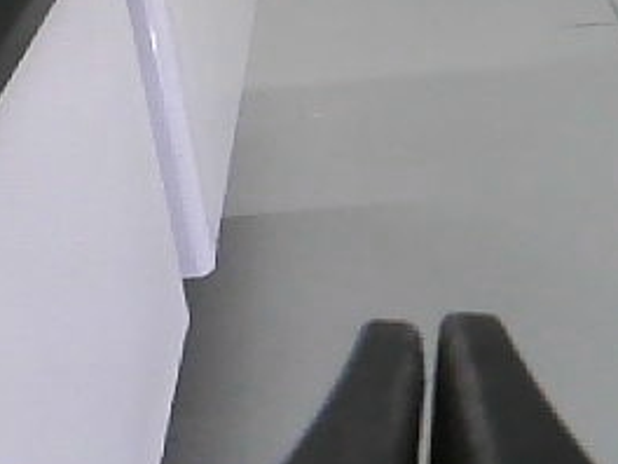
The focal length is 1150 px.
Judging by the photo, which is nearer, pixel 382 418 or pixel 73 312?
pixel 382 418

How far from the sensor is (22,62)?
2.262 ft

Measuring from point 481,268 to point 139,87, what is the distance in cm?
85.5

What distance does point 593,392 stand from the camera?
148.8 cm

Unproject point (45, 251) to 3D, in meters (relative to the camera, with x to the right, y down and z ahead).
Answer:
(-0.155, 0.010, 0.719)

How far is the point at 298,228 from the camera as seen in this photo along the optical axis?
1.89 meters

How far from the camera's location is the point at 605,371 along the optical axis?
4.982 feet

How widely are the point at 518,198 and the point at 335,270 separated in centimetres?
34.1

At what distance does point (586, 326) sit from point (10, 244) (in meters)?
1.09

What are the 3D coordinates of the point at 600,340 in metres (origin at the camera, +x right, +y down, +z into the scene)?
(0.396, 0.149, 1.569)

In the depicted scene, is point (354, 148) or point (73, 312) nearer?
point (73, 312)

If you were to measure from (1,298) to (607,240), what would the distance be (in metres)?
1.27

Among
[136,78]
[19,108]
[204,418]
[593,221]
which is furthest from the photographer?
[593,221]

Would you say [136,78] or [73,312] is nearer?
[73,312]

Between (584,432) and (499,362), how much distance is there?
138.6cm

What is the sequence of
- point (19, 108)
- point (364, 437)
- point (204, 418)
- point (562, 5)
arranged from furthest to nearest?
point (562, 5) > point (204, 418) > point (19, 108) > point (364, 437)

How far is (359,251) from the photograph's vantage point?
181.4cm

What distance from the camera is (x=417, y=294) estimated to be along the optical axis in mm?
1708

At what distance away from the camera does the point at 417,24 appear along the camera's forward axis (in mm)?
2524

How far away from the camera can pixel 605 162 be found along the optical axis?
1.95m

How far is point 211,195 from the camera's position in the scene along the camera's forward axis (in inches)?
49.27

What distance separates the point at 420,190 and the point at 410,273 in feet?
0.76

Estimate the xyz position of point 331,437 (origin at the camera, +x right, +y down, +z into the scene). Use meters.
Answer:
(0.002, 0.016, 0.093)
